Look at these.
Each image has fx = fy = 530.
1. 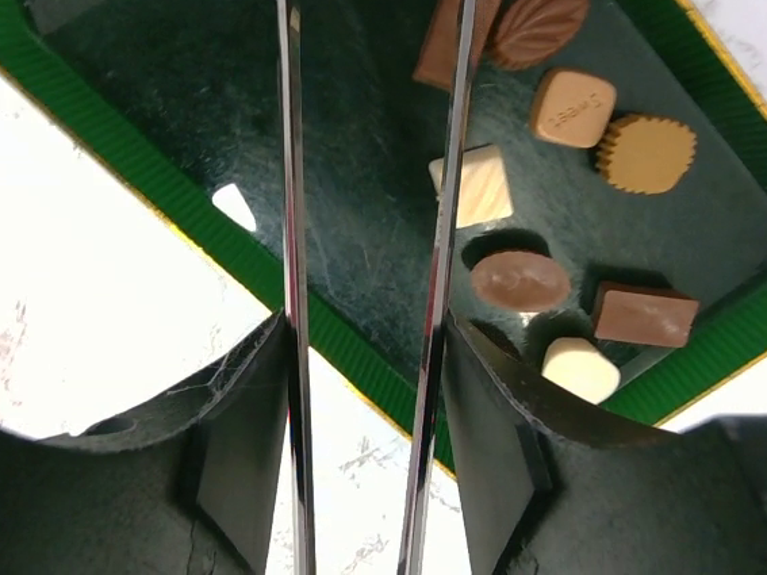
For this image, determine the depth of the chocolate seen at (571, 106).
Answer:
around 187 millimeters
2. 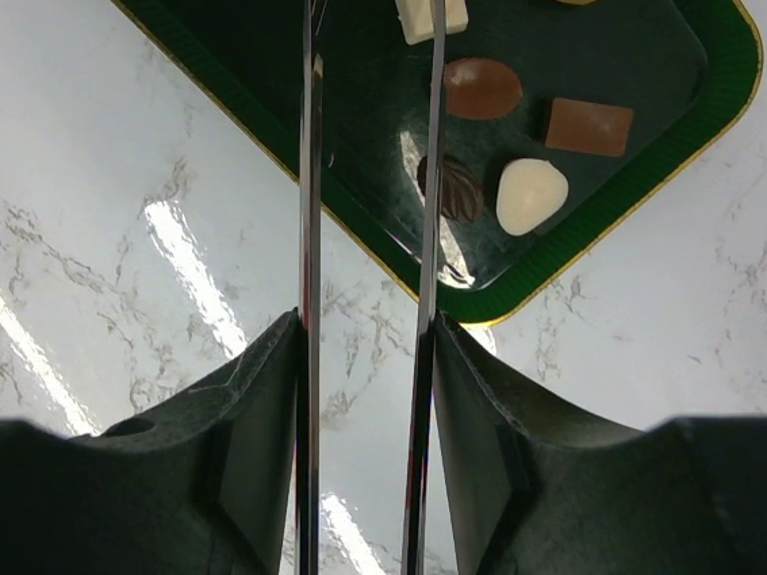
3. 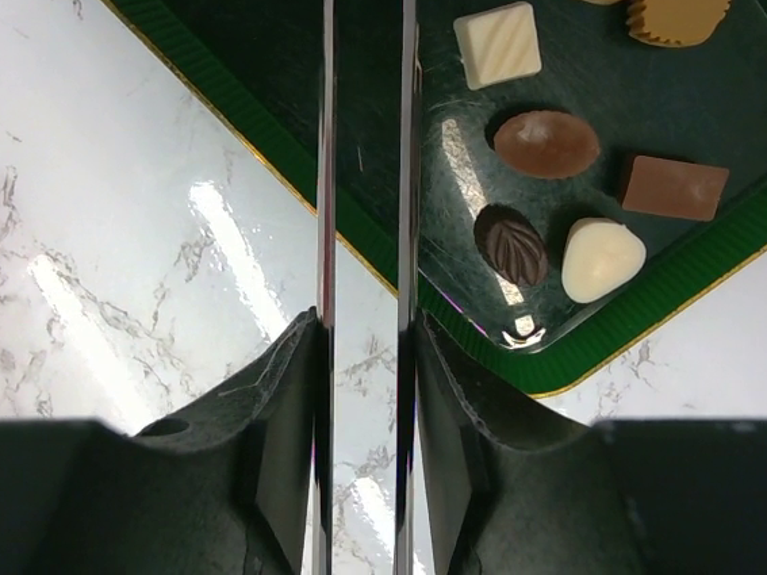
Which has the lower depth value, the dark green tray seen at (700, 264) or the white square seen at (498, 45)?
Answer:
the white square
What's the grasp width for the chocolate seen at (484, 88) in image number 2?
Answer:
around 31 millimeters
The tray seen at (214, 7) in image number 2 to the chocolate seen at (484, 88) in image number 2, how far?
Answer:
around 119 millimeters
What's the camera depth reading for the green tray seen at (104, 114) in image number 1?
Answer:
around 205 millimeters
